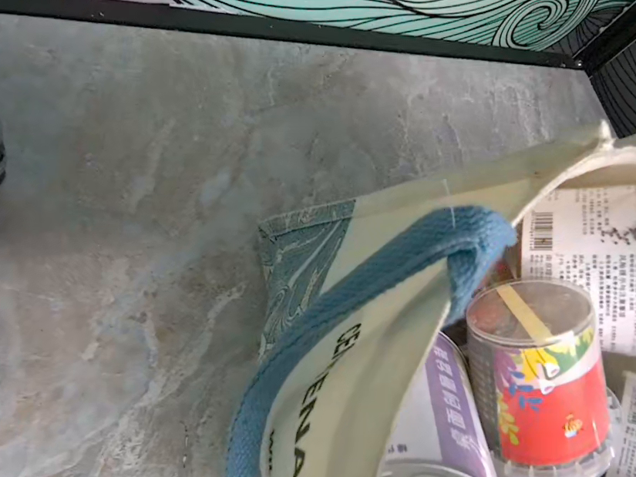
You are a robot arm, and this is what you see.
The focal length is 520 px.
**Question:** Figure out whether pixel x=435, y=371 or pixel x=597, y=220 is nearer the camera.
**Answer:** Pixel x=435, y=371 is closest.

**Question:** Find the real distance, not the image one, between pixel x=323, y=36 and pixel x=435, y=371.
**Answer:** Estimated: 38.0cm.

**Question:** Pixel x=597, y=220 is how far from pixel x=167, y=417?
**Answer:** My estimate is 24.8cm.

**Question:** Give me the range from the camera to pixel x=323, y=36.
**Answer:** It's roughly 50.2cm from the lens.

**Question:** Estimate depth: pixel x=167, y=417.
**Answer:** Roughly 30.0cm from the viewpoint.

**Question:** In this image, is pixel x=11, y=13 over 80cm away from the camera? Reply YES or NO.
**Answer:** NO

